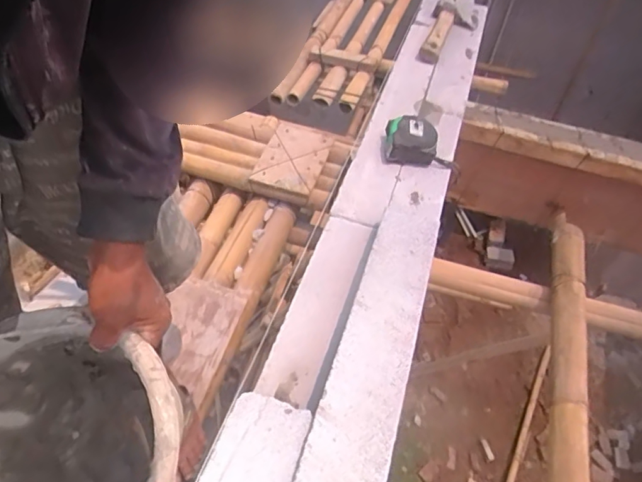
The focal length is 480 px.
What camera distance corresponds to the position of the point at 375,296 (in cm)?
52.6

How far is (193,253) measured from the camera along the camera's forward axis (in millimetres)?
710

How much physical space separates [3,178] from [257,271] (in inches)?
30.17

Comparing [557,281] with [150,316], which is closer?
[150,316]

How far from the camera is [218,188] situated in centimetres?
140.7

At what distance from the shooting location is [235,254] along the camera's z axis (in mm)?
1251

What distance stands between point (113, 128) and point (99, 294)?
145mm

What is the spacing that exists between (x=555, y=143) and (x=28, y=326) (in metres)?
1.425

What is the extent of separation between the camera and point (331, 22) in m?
2.181

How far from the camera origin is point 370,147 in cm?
77.7

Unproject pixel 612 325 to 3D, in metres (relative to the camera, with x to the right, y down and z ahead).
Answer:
(0.748, 0.216, 1.250)

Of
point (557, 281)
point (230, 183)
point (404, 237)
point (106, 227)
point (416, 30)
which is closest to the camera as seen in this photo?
point (106, 227)

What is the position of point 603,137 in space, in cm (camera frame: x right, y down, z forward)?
(87.2, -31.8, 150.6)

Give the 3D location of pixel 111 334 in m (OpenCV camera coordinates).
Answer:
(-0.189, 0.084, 0.436)

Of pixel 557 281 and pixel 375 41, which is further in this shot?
pixel 375 41

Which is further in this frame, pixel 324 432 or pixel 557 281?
pixel 557 281

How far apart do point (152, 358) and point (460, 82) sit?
0.772 m

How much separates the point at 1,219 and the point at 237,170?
84.6 cm

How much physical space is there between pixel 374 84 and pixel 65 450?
169.0 cm

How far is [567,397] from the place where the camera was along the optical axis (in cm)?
98.2

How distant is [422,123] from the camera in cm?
75.5

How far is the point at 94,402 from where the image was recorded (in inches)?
22.85

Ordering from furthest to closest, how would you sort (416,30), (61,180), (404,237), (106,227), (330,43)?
1. (330,43)
2. (416,30)
3. (404,237)
4. (61,180)
5. (106,227)
